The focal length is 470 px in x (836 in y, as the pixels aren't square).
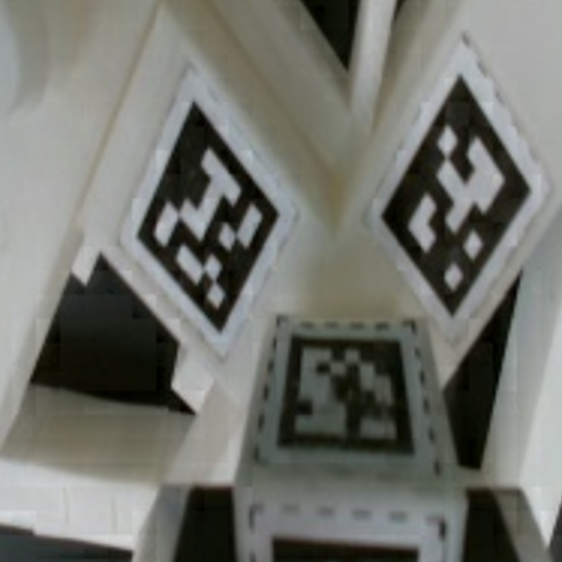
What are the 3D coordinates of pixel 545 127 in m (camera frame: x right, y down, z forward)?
(0.049, -0.016, 0.086)

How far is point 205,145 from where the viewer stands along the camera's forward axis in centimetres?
9.0

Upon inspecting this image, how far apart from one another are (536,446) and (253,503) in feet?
0.517

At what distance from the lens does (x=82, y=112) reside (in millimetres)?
89

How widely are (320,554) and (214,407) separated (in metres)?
0.069

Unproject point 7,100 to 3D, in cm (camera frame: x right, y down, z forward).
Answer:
(-4.3, -1.6, 7.7)

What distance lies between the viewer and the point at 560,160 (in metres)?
0.087

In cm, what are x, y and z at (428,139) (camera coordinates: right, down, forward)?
(2.8, -1.5, 8.8)

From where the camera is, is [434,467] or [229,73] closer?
[434,467]

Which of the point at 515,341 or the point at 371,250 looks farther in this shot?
the point at 515,341

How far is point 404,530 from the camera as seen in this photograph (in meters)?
0.063

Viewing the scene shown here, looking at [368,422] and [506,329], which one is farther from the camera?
[506,329]

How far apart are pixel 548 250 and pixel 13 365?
172mm

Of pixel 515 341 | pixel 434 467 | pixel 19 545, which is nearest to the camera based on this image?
pixel 434 467

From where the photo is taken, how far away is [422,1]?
9.9cm

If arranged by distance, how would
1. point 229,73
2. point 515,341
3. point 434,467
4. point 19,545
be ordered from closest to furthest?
point 434,467 < point 229,73 < point 515,341 < point 19,545

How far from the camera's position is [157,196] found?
9.3 cm

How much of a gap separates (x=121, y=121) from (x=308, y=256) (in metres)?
0.038

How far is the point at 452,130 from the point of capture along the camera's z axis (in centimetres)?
8.7

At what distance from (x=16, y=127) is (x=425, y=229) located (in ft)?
0.255

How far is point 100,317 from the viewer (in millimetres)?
214

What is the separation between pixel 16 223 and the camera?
94 mm
